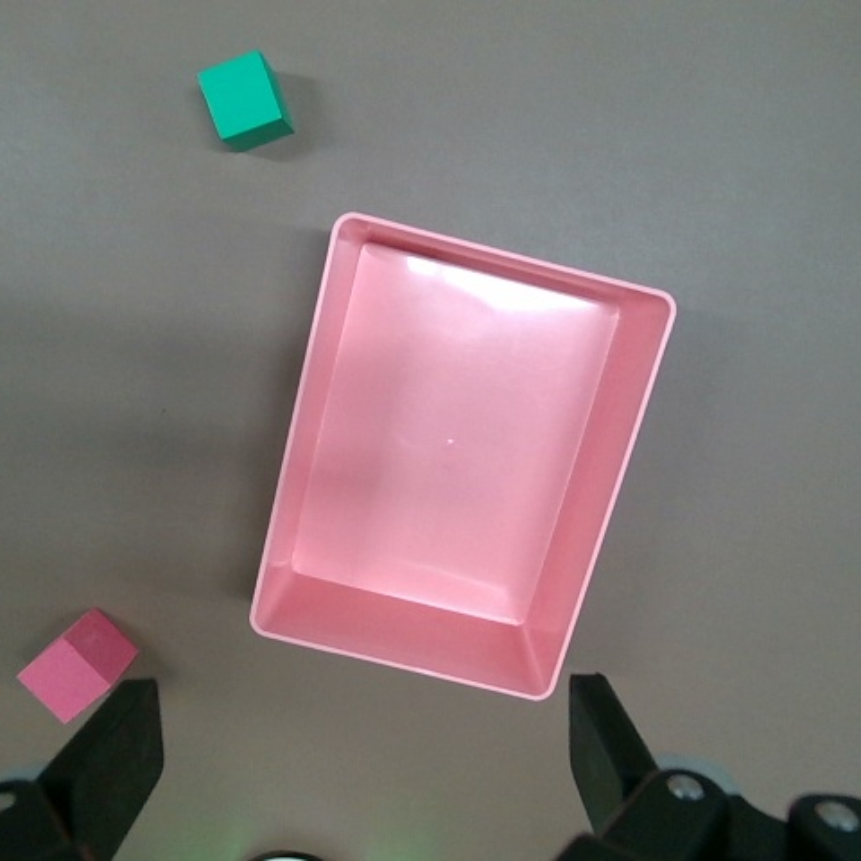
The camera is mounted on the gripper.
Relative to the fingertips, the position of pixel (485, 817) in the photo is lower.
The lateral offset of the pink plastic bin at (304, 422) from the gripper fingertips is 0.07 meters to the left.
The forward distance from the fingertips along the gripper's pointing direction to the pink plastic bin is 0.37 meters.
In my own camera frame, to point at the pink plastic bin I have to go up.
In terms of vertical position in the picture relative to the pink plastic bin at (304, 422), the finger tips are further down.
